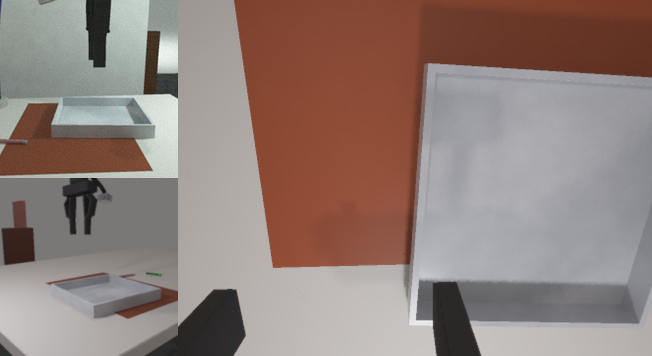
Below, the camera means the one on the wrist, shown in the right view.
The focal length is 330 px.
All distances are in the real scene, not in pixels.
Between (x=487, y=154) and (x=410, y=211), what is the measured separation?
81 mm

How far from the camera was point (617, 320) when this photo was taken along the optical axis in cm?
30.5

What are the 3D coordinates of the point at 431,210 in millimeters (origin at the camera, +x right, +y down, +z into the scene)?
(14, 28, 283)

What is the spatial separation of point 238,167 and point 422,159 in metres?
0.150

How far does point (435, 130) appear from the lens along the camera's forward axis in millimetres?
262

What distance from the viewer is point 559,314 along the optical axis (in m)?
0.306

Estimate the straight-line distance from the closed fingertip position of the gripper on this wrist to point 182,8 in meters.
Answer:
0.240

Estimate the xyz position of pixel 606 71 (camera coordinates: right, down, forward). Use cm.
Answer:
(14.9, -8.3, 26.0)

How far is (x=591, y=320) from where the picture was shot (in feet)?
0.991

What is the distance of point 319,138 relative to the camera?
0.261m

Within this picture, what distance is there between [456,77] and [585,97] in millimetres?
104

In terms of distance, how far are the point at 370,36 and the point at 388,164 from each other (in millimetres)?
98

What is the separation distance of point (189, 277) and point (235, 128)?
14.8cm

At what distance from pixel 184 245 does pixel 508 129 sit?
11.54 inches

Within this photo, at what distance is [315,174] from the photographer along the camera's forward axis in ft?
0.883

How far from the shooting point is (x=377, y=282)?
0.306 m

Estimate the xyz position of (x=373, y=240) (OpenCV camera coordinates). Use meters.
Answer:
(-0.038, 0.056, 0.291)

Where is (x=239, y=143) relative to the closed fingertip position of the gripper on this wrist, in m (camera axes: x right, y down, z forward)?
(-0.111, -0.075, 0.140)

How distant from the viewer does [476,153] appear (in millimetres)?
270

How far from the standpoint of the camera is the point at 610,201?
29.2 cm
